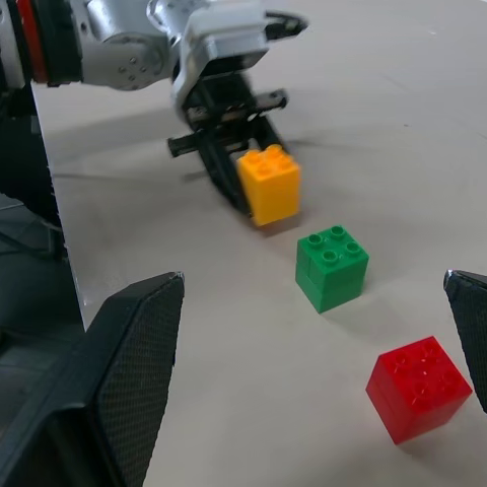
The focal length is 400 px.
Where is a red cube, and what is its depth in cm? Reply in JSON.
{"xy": [420, 388], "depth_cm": 17.3}
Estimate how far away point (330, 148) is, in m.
0.363
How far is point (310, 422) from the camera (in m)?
0.191
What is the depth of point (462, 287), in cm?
9.3
